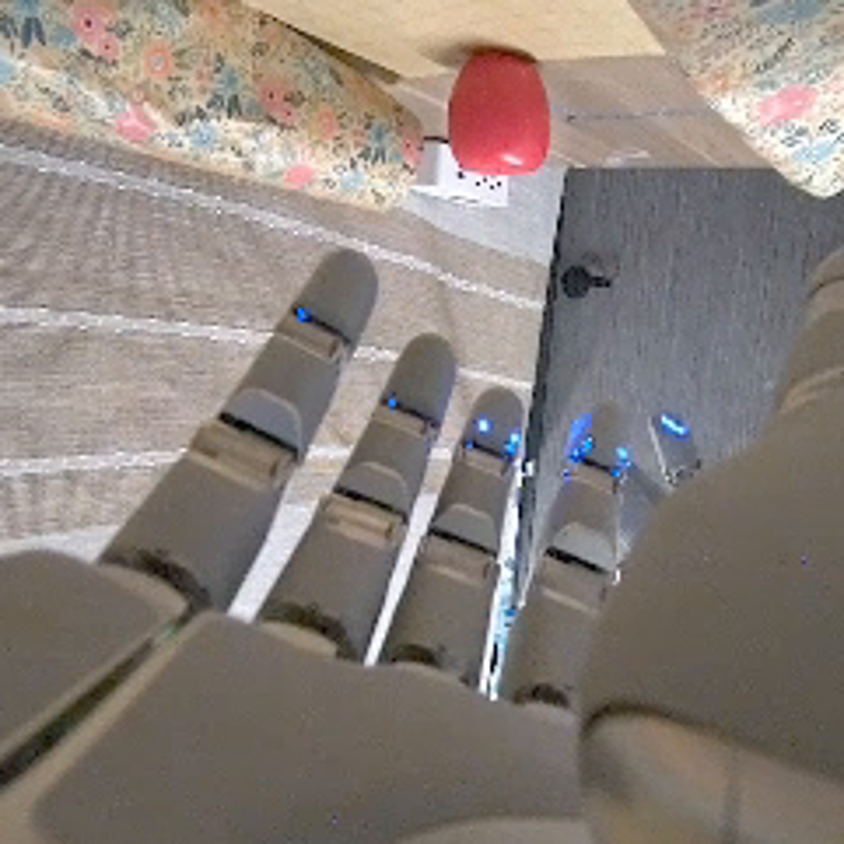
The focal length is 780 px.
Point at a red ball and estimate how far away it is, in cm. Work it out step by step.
Location: (495, 106)
Edges: (450, 112), (548, 112)
Span in the image = 548 - 450 = 98 px
Real span ≈ 6.8 cm
Depth = focal length · real span / span in the image = 780 · 6.8 / 98 = 54.1 cm
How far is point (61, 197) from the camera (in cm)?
60.4
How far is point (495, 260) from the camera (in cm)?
104.9
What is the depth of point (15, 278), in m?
0.587
